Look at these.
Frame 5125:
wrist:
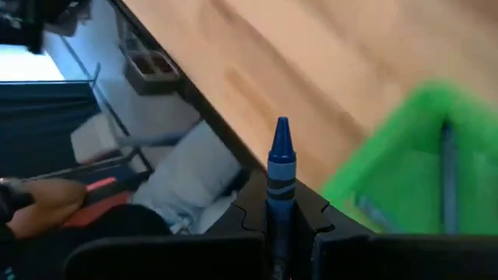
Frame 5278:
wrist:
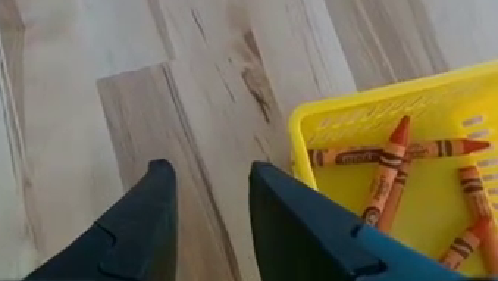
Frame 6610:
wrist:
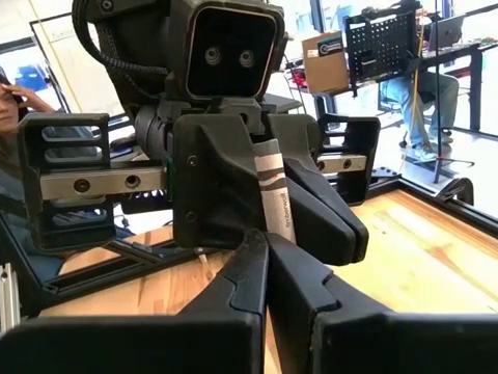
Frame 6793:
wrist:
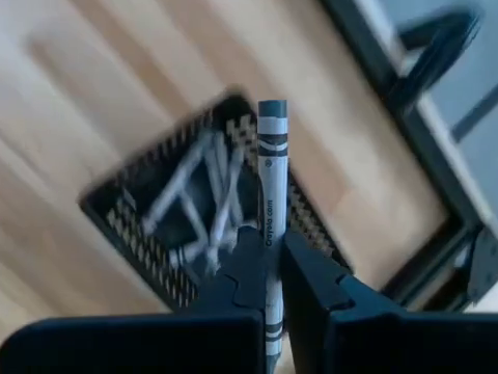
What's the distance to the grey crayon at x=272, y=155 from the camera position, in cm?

approx. 9.2 cm

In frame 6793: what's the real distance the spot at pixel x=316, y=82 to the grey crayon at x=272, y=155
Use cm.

approx. 19.9 cm

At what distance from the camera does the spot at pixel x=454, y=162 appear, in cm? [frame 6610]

approx. 256.7 cm

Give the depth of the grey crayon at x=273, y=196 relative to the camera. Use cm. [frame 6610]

approx. 11.5 cm

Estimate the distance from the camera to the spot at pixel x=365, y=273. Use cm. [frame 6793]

approx. 31.3 cm

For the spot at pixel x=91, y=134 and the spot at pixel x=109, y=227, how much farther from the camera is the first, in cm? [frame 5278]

approx. 16.6 cm

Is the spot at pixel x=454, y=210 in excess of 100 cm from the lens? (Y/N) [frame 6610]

N

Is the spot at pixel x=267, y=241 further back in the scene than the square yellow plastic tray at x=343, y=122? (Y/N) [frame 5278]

N

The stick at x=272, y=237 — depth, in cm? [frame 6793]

approx. 9.7 cm

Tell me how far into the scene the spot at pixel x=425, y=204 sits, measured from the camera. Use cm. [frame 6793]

approx. 32.0 cm

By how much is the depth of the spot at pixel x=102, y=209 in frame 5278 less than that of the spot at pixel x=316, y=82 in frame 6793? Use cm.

3.6 cm

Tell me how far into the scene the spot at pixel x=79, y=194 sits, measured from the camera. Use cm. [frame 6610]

approx. 13.9 cm

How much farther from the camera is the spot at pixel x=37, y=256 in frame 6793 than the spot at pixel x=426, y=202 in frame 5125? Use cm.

5.2 cm

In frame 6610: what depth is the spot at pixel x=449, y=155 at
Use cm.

approx. 270.1 cm

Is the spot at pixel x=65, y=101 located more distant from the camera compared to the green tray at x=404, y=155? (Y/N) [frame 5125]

Y

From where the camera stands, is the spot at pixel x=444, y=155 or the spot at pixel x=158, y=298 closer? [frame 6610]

the spot at pixel x=158, y=298

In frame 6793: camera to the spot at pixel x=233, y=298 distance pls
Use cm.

approx. 6.3 cm

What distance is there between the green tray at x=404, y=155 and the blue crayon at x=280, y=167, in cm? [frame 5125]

approx. 14.2 cm

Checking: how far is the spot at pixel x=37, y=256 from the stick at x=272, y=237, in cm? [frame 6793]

approx. 20.3 cm

